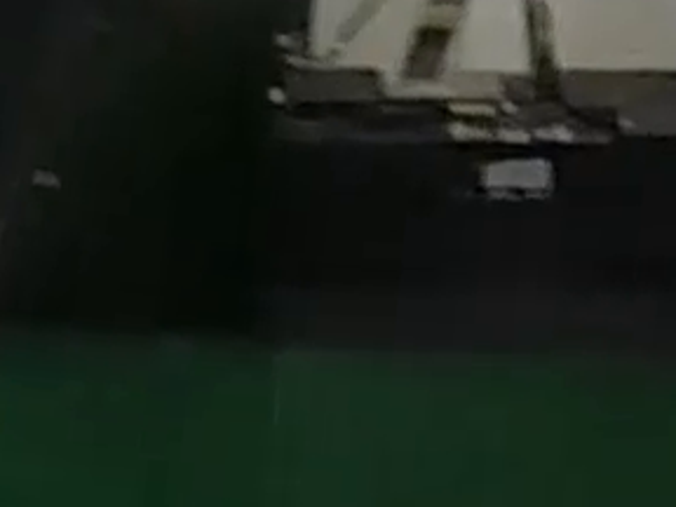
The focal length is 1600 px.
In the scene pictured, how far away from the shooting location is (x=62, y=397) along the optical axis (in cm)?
50.3

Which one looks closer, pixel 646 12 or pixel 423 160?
pixel 423 160

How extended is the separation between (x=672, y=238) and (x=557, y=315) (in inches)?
1.73

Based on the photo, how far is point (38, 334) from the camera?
1.744ft

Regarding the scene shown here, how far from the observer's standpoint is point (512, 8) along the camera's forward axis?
21.97 inches

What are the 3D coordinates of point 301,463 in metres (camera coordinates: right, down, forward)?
(-0.010, 0.061, 0.465)

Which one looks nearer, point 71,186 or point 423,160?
point 423,160

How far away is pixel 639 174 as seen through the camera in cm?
49.2

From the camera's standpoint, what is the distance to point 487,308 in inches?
19.80

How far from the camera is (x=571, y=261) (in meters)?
0.500

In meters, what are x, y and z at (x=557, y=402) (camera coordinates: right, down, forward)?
(0.067, 0.045, 0.483)

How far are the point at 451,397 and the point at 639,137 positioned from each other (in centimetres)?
9.9

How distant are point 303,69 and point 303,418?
0.116 m

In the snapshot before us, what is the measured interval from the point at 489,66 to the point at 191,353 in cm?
13.4

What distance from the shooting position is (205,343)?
1.709 feet

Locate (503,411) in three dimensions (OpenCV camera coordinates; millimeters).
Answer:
(50, 48, 480)

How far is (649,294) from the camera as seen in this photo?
496 millimetres

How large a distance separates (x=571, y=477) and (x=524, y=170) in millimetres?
96

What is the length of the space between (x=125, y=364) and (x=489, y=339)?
0.380 feet

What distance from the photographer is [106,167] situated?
606mm

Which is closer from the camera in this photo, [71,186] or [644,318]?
[644,318]
